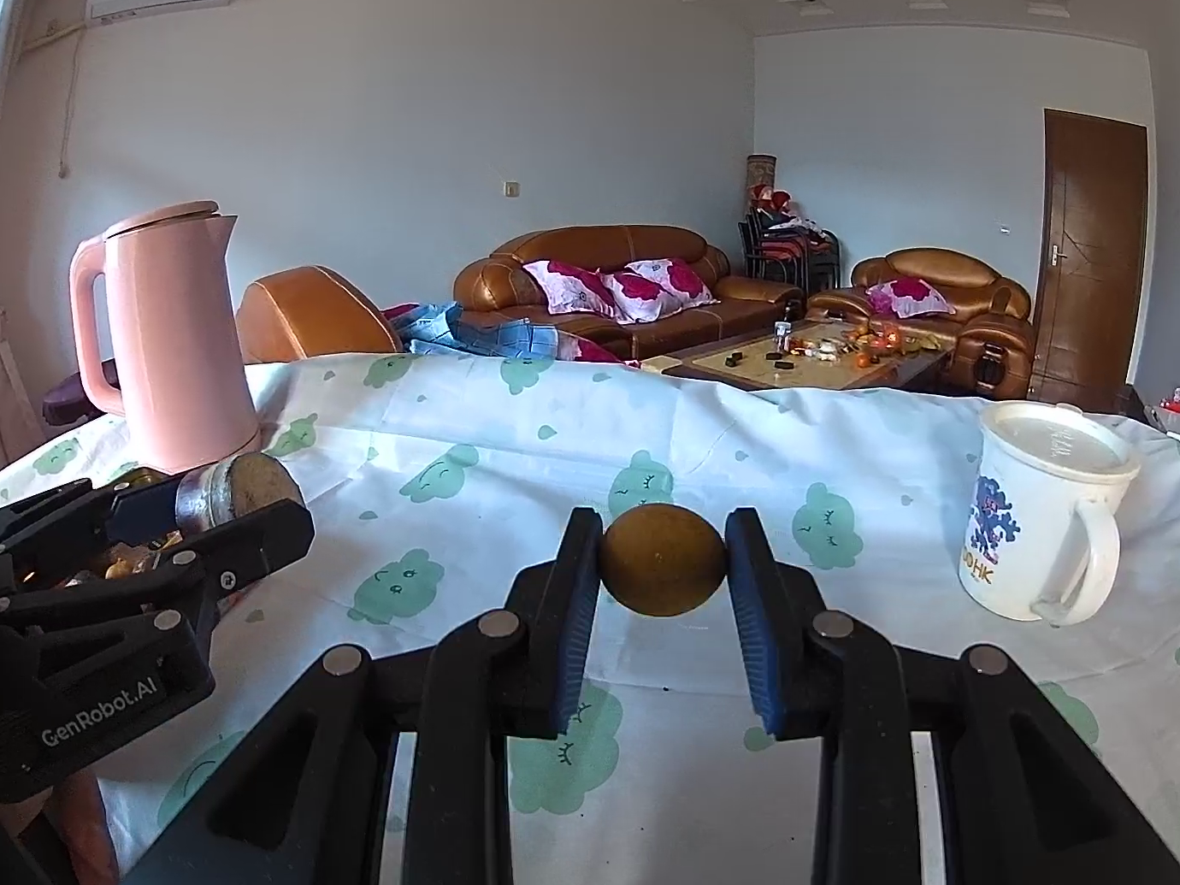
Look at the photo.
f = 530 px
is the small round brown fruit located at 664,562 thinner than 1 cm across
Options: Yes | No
No
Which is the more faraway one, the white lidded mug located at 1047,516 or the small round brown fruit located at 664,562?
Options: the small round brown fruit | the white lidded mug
the white lidded mug
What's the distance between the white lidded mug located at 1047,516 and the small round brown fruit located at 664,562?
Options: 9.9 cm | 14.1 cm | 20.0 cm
20.0 cm
